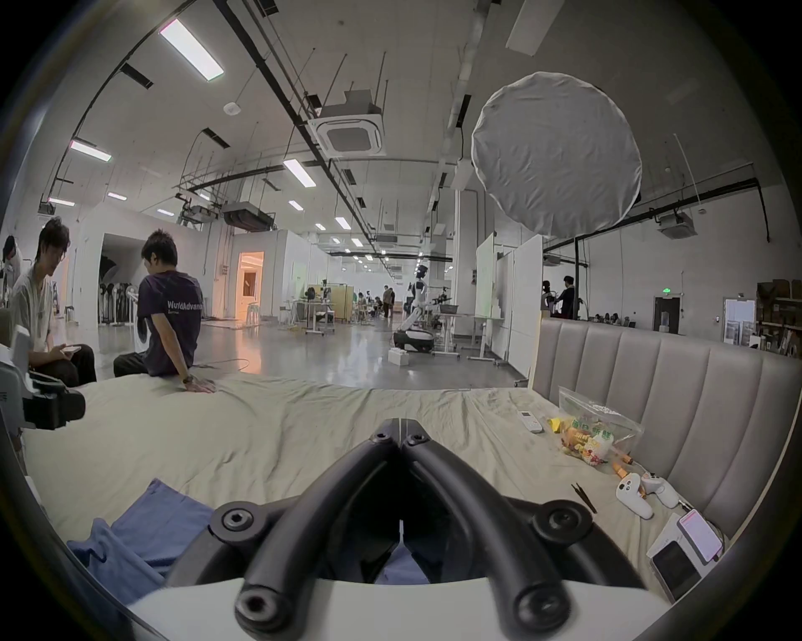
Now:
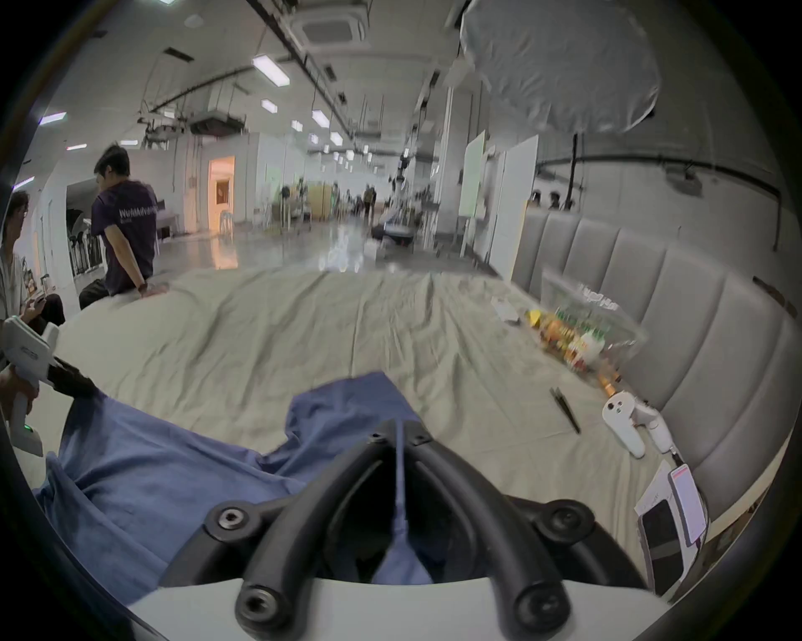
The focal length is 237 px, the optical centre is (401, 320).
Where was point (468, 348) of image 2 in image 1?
[503, 462]
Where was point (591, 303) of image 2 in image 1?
[599, 412]
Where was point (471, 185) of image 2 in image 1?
[485, 285]
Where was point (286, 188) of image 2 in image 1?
[311, 289]
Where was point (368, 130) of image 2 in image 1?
[385, 233]
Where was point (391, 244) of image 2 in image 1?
[413, 350]
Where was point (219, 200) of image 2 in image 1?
[247, 292]
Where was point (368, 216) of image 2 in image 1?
[387, 318]
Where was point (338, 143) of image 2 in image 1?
[359, 245]
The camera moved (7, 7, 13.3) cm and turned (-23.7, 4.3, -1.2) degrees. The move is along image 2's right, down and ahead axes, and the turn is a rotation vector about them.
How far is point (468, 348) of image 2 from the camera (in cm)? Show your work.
In image 1: (503, 462)
Lens distortion: too large to triangulate
Estimated depth ~ 47.0 cm
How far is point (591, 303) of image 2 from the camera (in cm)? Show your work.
In image 1: (599, 412)
Lens distortion: too large to triangulate
Estimated depth ~ 32.8 cm
